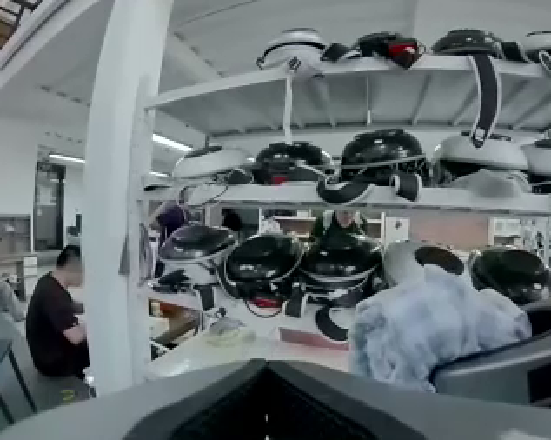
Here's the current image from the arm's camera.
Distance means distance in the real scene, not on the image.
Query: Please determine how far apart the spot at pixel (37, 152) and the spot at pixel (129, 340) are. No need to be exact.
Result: Estimated: 4.0 meters.
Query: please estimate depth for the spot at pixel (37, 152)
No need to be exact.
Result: Around 3.1 meters.
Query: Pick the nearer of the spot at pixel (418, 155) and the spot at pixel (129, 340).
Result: It's the spot at pixel (418, 155).
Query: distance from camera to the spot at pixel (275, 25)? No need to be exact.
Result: Maybe 1.8 meters.
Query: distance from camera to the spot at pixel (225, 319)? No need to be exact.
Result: About 1.4 meters.
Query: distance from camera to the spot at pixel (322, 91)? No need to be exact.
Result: 0.9 meters or so.
